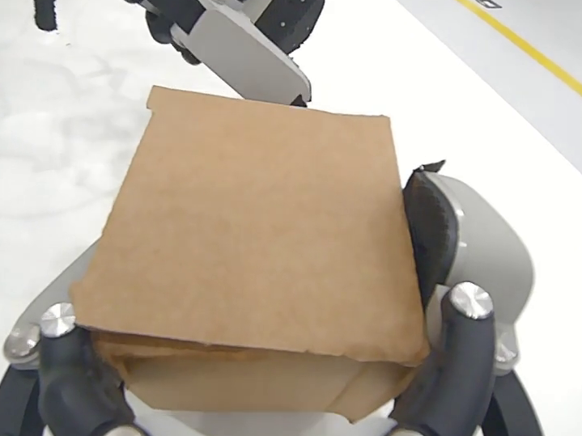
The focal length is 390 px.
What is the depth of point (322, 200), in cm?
10.4
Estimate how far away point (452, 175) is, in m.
0.25
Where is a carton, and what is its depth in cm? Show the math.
Position in the image: (250, 274)
Endpoints: (100, 240), (417, 282)
Size in the image = √((417 − 100)² + (282 − 240)²) = 320 px
True size ≈ 7.6 cm
Distance from the camera = focal length × true size / size in the image = 390 × 7.6 / 320 = 9.3 cm
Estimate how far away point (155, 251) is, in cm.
9.0
